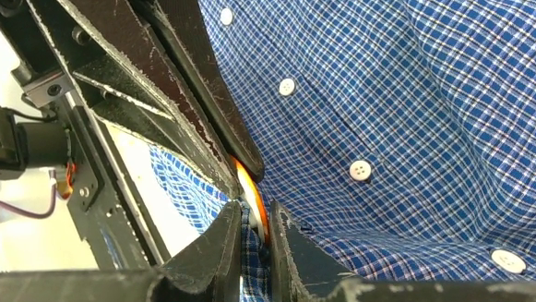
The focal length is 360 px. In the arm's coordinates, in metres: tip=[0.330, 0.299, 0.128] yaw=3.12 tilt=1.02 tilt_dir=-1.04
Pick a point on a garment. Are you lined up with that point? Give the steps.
Garment: at (407, 41)
Spot straight below the gripper: (363, 187)
Error right in the image: about 0.023 m
Error up in the image: about 0.087 m
Image right, in the arm's axes = (cos(yaw), sin(yaw)) = (cos(3.12), sin(3.12)) = (-1.000, 0.022)
Image up, in the arm's axes = (-sin(yaw), cos(yaw)) = (-0.022, -1.000)
Move = error right * image right + error up * image up = 0.023 * (-1.000, 0.022) + 0.087 * (-0.022, -1.000) = (-0.025, -0.086) m
Goal = tip + move = (0.330, 0.299) + (-0.025, -0.086) = (0.305, 0.213) m
Distance to move = sqrt((-0.025)^2 + (-0.086)^2) = 0.090 m
Lined up (within 0.02 m)? 0.090 >= 0.02, so no
